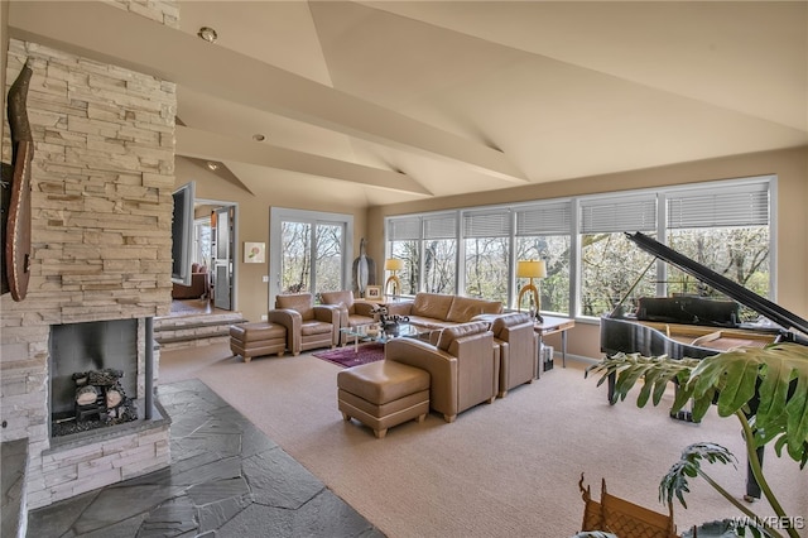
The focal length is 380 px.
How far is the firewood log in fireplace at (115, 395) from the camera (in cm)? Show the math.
Endpoints: (115, 384), (115, 408)
Physical size ≈ 17.3 cm
Apparent size = 408 - 384 = 24 px
Depth = focal length * physical size / apparent size = 380 * 17.3 / 24 = 273.9 cm
